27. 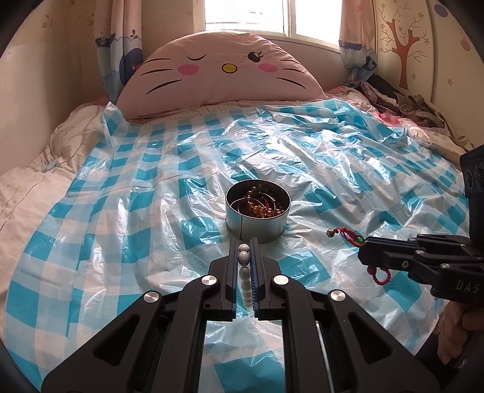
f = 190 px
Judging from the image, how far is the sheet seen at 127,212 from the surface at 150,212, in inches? roughly 2.2 inches
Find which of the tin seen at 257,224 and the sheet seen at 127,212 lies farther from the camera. the sheet
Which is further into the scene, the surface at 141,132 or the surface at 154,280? the surface at 141,132
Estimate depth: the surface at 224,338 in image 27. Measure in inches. roughly 5.4 inches
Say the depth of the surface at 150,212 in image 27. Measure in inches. roughly 11.7 inches
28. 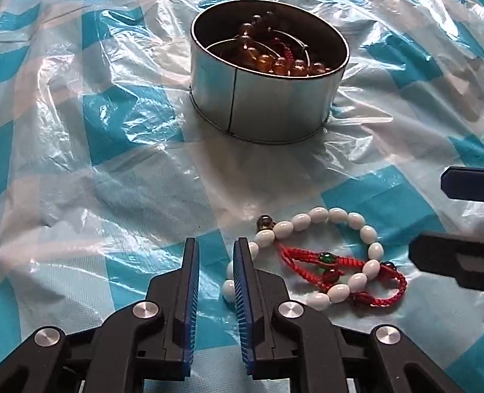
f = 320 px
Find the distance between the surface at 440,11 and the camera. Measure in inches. roughly 10.1 inches
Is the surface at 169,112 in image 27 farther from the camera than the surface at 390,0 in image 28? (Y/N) Y
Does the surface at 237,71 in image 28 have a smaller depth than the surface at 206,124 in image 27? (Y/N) Y
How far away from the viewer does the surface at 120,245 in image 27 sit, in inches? roughly 9.7 inches
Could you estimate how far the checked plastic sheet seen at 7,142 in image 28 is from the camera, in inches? roughly 6.4 inches
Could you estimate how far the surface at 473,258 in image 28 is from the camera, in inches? roughly 3.7 inches
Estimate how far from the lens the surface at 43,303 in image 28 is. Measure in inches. roughly 4.5 inches
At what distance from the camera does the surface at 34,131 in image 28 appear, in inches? roughly 6.5 inches
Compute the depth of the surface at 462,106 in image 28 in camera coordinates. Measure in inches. roughly 8.3 inches
